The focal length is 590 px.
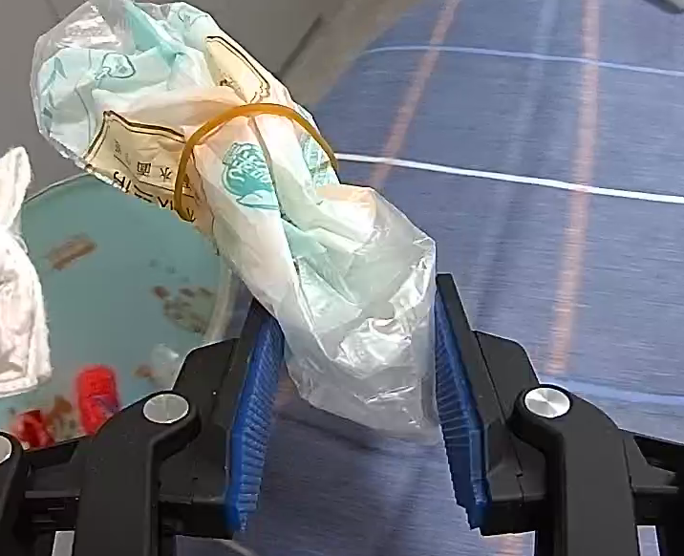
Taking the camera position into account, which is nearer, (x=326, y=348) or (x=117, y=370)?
(x=326, y=348)

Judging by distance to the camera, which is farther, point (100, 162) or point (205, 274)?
point (205, 274)

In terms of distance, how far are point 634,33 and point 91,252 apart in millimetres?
384

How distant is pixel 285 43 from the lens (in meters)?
1.332

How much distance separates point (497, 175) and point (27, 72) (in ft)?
2.382

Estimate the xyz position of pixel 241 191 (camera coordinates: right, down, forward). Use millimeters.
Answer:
(-17, -15, 100)

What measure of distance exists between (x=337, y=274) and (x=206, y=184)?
2.9 centimetres

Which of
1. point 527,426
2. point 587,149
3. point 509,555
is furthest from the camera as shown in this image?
point 587,149

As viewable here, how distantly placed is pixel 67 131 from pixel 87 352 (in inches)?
14.65

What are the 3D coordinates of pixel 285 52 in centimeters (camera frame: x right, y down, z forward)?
(-13.9, -53.9, 134.1)

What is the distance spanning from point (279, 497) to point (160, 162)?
0.126 m

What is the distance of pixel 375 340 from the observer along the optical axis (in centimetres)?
10.7

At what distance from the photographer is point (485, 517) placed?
72mm

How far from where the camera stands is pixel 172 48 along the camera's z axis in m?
0.098

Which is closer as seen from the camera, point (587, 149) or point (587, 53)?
point (587, 149)

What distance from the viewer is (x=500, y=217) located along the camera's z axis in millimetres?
236

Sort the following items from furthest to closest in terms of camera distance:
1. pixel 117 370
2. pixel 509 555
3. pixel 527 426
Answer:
pixel 117 370 > pixel 509 555 > pixel 527 426

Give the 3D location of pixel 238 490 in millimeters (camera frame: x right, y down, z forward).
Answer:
(-13, 29, 74)

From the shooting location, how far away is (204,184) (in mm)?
99

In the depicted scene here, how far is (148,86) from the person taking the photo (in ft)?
0.319

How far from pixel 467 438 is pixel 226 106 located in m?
0.067

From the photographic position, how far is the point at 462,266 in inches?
8.89

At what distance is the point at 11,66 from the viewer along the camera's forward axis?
681mm
